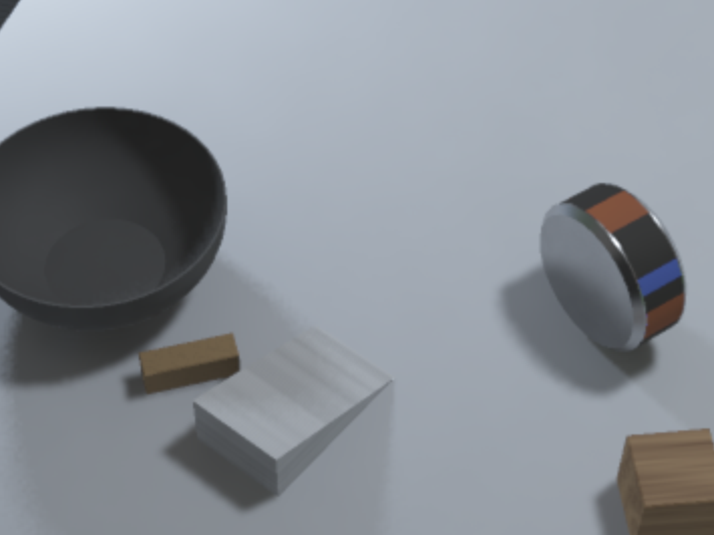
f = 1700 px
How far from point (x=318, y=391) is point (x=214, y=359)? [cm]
around 5.7 cm
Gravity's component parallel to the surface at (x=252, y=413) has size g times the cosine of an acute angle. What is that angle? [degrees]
around 70°
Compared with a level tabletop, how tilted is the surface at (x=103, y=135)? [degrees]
around 72°
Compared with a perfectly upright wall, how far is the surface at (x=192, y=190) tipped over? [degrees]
around 36°
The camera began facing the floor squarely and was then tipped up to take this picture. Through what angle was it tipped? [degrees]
around 39°
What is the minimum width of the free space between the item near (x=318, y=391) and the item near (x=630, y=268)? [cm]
around 9.9 cm
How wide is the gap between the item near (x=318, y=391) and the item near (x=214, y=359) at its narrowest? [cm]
around 0.9 cm
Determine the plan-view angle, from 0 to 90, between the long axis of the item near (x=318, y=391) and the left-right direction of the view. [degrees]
around 51°
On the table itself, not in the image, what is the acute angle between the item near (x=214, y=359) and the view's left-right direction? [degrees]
around 15°
